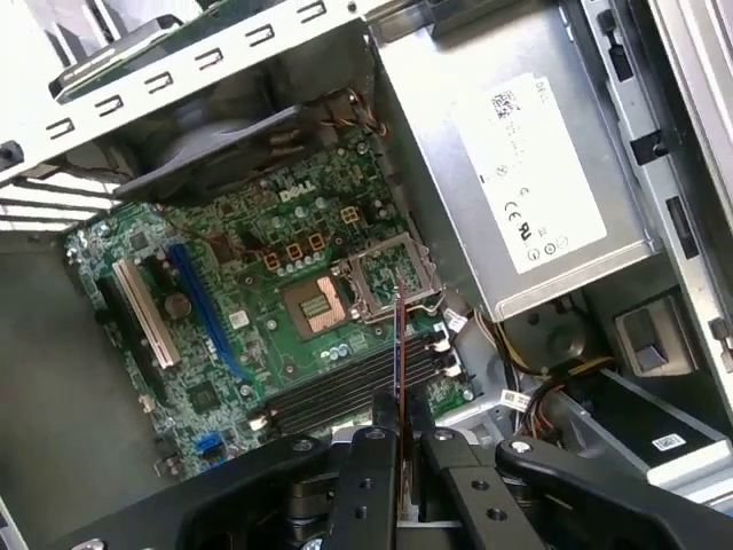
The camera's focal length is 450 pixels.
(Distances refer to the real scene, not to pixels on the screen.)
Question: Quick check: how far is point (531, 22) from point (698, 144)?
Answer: Roughly 3.3 in in a straight line.

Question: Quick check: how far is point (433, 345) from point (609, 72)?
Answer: Roughly 8.2 in in a straight line.

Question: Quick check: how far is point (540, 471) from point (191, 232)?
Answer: Roughly 12.0 in in a straight line.

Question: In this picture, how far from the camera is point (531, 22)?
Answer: I'd estimate 7.4 in.

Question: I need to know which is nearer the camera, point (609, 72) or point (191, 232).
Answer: Looks like point (609, 72).

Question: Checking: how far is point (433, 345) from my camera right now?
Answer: Maybe 13.2 in.

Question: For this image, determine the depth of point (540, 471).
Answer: Somewhere near 3.9 in.

